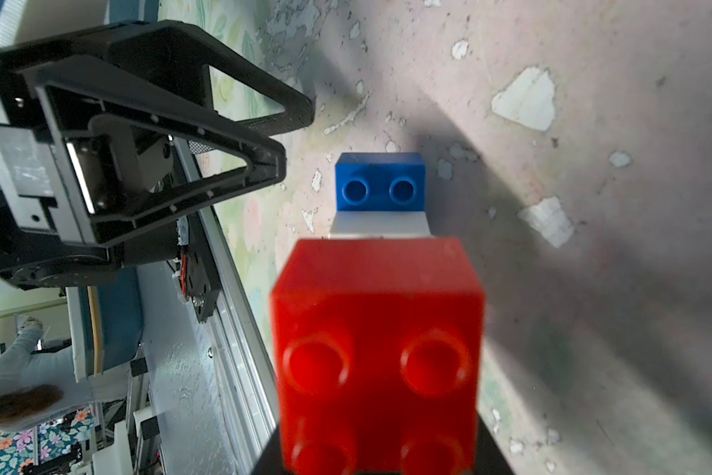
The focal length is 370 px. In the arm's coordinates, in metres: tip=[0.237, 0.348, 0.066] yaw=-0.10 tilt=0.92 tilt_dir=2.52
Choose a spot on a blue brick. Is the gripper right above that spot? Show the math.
Blue brick: at (378, 180)
Where the gripper would land: (486, 334)
Error right in the image: about -0.024 m
Error up in the image: about 0.050 m
Image right, in the arm's axes = (cos(yaw), sin(yaw)) = (cos(-0.10), sin(-0.10)) = (0.995, -0.100)
Image up, in the arm's axes = (-sin(yaw), cos(yaw)) = (0.100, 0.995)
Move = error right * image right + error up * image up = -0.024 * (0.995, -0.100) + 0.050 * (0.100, 0.995) = (-0.019, 0.052) m
Target = tip + move = (0.237, 0.348) + (-0.019, 0.052) = (0.218, 0.400) m
Length of the move = sqrt((-0.019)^2 + 0.052^2) = 0.055 m
Lined up (within 0.02 m)? 0.055 >= 0.02, so no
